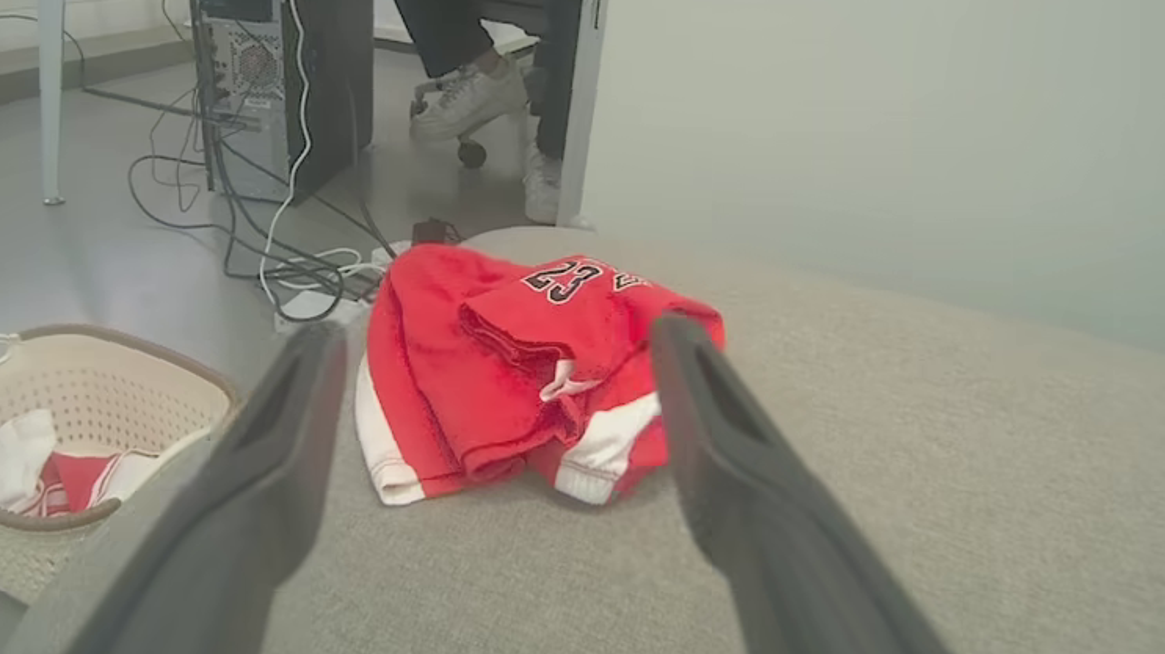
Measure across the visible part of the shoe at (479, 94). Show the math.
Physical size ~ 28.8 cm
Edges: (412, 120), (521, 78)
Apparent size = sqrt((521 - 412)**2 + (120 - 78)**2) = 117 px
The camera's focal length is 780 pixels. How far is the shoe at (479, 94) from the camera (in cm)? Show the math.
Depth = focal length * physical size / apparent size = 780 * 28.8 / 117 = 192.0 cm
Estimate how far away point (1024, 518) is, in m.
0.324
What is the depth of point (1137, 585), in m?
0.292
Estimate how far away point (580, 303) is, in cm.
37.9
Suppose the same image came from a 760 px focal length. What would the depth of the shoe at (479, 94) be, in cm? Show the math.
Depth = focal length * physical size / apparent size = 760 * 28.8 / 117 = 187.1 cm
